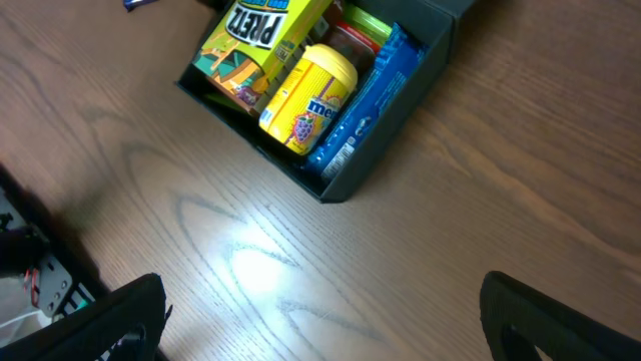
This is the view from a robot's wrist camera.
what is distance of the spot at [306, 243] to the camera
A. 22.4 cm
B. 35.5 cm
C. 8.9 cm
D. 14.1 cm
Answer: B
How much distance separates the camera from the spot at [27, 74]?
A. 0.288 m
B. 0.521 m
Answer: B
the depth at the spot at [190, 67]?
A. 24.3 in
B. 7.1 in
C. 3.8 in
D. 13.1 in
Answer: D
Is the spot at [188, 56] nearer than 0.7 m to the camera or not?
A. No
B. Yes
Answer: B
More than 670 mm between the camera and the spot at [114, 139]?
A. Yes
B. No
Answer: B
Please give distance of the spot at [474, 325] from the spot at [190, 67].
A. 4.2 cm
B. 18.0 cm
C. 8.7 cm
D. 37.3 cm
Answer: D
